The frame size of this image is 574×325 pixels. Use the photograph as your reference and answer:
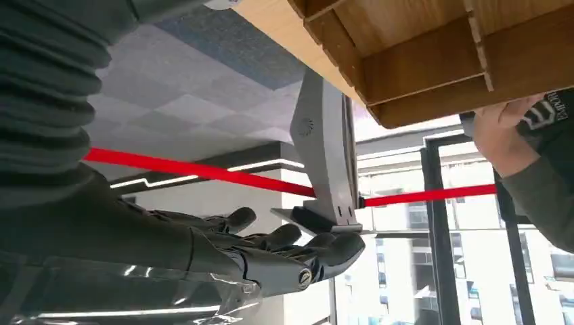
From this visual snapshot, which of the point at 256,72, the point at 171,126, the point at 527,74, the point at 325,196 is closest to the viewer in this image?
the point at 527,74

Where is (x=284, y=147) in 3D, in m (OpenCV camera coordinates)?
(-0.034, -0.194, 3.400)

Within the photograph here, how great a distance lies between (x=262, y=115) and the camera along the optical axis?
261.8 cm

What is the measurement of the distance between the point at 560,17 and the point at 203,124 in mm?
2799

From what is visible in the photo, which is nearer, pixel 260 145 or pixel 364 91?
pixel 364 91

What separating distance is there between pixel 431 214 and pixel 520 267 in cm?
85.3

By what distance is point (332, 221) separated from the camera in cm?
125.9

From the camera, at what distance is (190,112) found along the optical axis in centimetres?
250.9

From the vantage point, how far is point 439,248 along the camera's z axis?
2.95m

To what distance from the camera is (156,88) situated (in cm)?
210.7

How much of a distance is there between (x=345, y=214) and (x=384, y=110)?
3.595ft

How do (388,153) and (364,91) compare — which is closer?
(364,91)

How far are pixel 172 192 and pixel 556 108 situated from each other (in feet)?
14.23

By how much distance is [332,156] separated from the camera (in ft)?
4.53

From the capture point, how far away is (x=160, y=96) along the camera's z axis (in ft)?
7.32

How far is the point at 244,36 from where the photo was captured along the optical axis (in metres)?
1.57

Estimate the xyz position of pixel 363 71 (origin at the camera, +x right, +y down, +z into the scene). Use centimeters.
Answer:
(7.4, -9.1, 28.5)

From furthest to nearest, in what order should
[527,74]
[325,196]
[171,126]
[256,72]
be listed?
1. [171,126]
2. [256,72]
3. [325,196]
4. [527,74]

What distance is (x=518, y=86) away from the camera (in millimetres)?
225

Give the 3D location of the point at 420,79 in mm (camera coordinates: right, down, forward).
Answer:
(114, -73, 250)

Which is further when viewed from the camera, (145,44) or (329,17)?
(145,44)

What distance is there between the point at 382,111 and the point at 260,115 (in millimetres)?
2378

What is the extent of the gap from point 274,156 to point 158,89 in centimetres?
154.4
